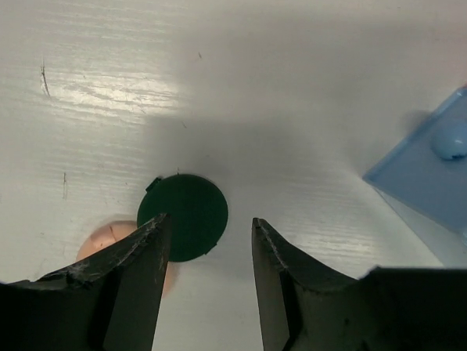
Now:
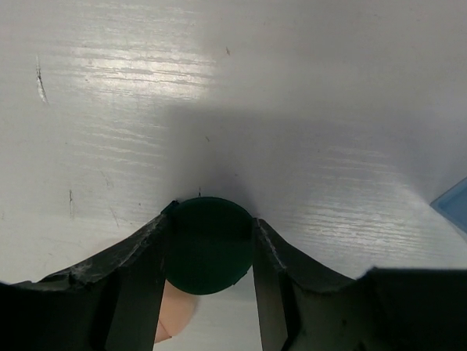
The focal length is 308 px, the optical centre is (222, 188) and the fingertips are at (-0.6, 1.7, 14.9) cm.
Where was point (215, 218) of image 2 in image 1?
[191, 191]
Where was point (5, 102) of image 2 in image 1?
[10, 94]
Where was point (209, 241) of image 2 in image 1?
[186, 211]
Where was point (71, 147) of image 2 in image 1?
[67, 134]
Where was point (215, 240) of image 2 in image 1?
[192, 210]
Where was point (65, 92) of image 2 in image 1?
[64, 87]
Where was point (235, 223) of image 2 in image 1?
[208, 195]
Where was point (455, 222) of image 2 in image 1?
[381, 191]
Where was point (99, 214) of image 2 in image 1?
[90, 193]
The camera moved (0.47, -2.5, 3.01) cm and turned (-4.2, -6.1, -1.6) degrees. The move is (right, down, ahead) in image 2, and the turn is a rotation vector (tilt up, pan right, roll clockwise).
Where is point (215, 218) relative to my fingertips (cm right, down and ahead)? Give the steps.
In image 1: (191, 191)
Lens distortion: small
Corrected for the turn = (191, 191) rotated by (4.2, 6.1, 1.6) degrees = (224, 168)
Disparity in y = 168 - 218 = -50 px
Pixels from centre = 168 - 188 = -20 px
Depth = (focal length × move down - pixels from centre × move ahead) / disparity = (308 × (-2.5) - (-20) × 3.01) / (-50) = (-770 - (-60.2)) / (-50) = -709.8 / (-50) = 14.2 cm
Right of the camera = (x - centre x) × depth / focal length = (215 - 222) × 14.2 / 308 = -0.3 cm
Down from the camera = (y - centre y) × depth / focal length = (218 - 188) × 14.2 / 308 = 1.4 cm
From the fingertips = (right, down, depth) - fingertips = (-0.3, 1.4, 14.2) - (-0.6, 1.7, 14.9) = (0.3, -0.3, -0.7) cm
Would closing now pinch that exact spot? yes
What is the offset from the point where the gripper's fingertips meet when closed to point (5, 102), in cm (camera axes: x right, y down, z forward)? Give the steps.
In image 1: (10, 94)
Lens distortion: small
Corrected for the turn = (10, 94) rotated by (4.2, 6.1, 1.6) degrees = (53, 70)
Disparity in x = 53 - 5 = 48 px
Pixels from centre = 53 - 222 = -169 px
Depth = (focal length × move right - pixels from centre × move ahead) / disparity = (308 × 0.47 - (-169) × 3.01) / 48 = (144.76 - (-508.69)) / 48 = 653.45 / 48 = 13.6 cm
Right of the camera ≈ -9.7 cm
Down from the camera ≈ -3.9 cm
From the fingertips = (right, down, depth) - fingertips = (-9.7, -3.9, 13.6) - (-0.6, 1.7, 14.9) = (-9.1, -5.6, -1.3) cm
Would closing now pinch that exact spot? no
